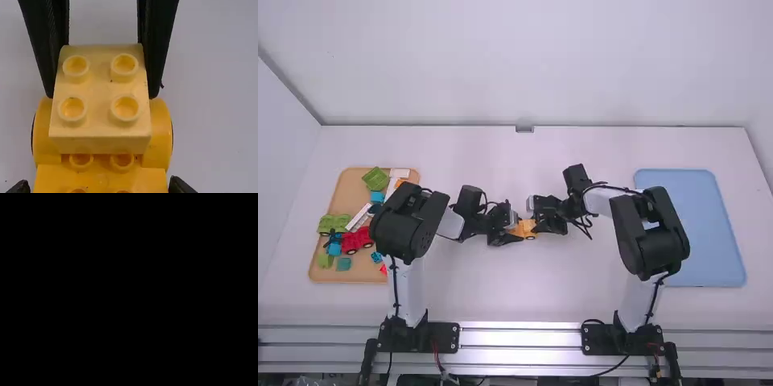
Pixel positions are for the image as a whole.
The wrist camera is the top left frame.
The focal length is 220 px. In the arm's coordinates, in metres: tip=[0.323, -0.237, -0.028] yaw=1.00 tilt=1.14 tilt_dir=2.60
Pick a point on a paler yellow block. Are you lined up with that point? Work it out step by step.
Paler yellow block: at (100, 108)
Going straight down, the gripper lands at: (98, 190)
Gap right in the image ≈ 0.002 m
Gap up in the image ≈ 0.015 m
Image right, in the arm's axes = (cos(yaw), sin(yaw)) = (cos(1.00), sin(1.00)) = (0.540, 0.841)
Image up, in the arm's axes = (-sin(yaw), cos(yaw)) = (-0.841, 0.540)
Move = gap right × image right + gap up × image up = 0.002 × (0.540, 0.841) + 0.015 × (-0.841, 0.540) = (-0.012, 0.010) m
Target = tip + move = (0.323, -0.237) + (-0.012, 0.010) = (0.311, -0.227) m
Length of the move = √((-0.012)² + 0.010²) = 0.016 m
Lined up (within 0.02 m)? 0.016 < 0.02, so yes
